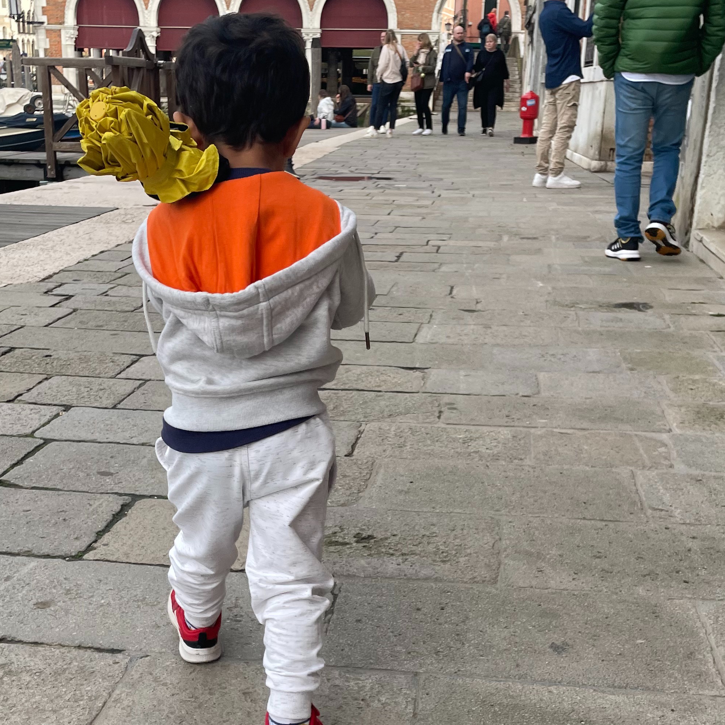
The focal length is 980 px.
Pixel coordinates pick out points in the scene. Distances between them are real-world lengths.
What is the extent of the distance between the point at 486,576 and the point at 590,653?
33 centimetres

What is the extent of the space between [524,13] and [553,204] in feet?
76.6

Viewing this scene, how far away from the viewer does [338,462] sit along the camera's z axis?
284 cm

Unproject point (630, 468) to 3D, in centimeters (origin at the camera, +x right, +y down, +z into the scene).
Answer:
(75, 30, 286)

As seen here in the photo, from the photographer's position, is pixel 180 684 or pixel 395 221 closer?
pixel 180 684

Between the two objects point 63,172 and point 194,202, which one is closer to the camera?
point 194,202

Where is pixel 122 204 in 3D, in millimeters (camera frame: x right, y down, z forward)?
(-2030, -1332, 8126)

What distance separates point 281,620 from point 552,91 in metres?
8.11

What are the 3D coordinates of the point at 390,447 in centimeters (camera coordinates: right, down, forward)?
(8, 25, 301)

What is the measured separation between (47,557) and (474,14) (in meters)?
65.5

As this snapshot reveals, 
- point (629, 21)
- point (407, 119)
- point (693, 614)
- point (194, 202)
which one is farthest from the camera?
point (407, 119)

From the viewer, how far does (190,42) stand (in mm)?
1601

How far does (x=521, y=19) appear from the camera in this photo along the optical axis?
111ft

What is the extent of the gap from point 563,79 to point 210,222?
25.9 feet

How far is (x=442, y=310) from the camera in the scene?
4674 mm

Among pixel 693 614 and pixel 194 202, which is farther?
pixel 693 614

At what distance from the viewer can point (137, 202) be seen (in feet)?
27.3

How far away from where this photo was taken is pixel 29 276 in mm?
5306

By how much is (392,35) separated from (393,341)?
43.6 feet

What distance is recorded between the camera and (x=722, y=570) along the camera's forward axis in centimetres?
232

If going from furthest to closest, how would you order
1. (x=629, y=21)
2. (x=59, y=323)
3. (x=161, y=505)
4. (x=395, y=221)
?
(x=395, y=221), (x=629, y=21), (x=59, y=323), (x=161, y=505)

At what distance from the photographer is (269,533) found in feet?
5.54

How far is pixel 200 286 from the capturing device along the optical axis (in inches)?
65.2
